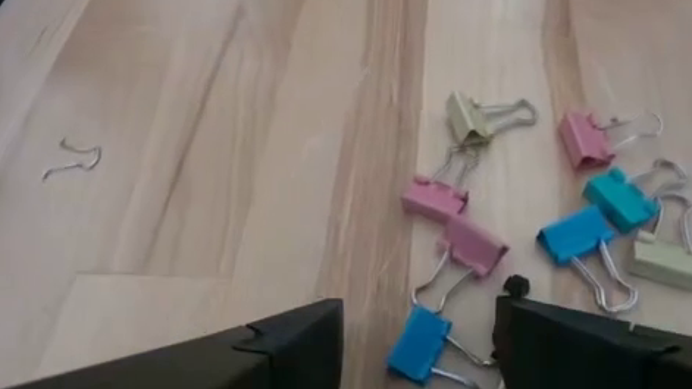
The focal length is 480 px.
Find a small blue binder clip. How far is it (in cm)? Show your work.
Position in the image: (581, 234)
Opposite edges: (564, 218), (623, 310)
Apparent span = sqrt((623 - 564)**2 + (310 - 218)**2) = 109 px
Physical span ~ 2.4 cm
Distance = focal length * physical span / apparent span = 480 * 2.4 / 109 = 10.6 cm
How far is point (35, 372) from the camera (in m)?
0.109
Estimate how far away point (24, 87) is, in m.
0.153
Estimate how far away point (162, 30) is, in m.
0.159
